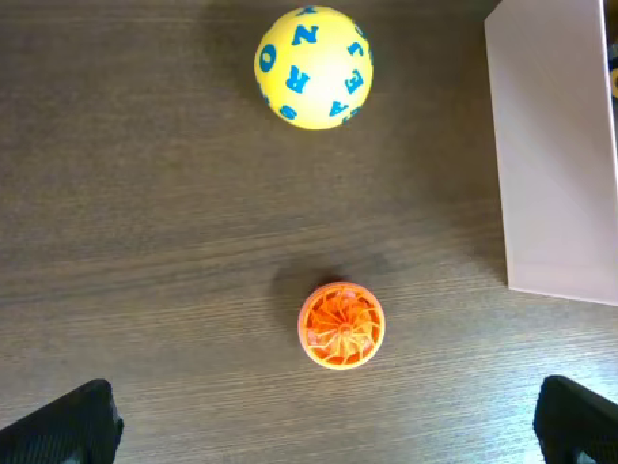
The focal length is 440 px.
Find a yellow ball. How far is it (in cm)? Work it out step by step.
Location: (313, 56)
Edge pixels: (261, 40), (367, 93)
Span in pixels = √((367 - 261)² + (93 - 40)²) = 119 px
True span ≈ 6.3 cm
Depth = focal length × true span / span in pixels = 440 × 6.3 / 119 = 23.3 cm
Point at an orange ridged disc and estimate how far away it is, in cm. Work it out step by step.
Location: (340, 325)
Edge pixels: (342, 282), (342, 369)
Span in pixels = 369 - 282 = 87 px
True span ≈ 5.2 cm
Depth = focal length × true span / span in pixels = 440 × 5.2 / 87 = 26.3 cm
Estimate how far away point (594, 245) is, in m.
0.213
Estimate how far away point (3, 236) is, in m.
0.264
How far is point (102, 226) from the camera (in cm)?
27.0
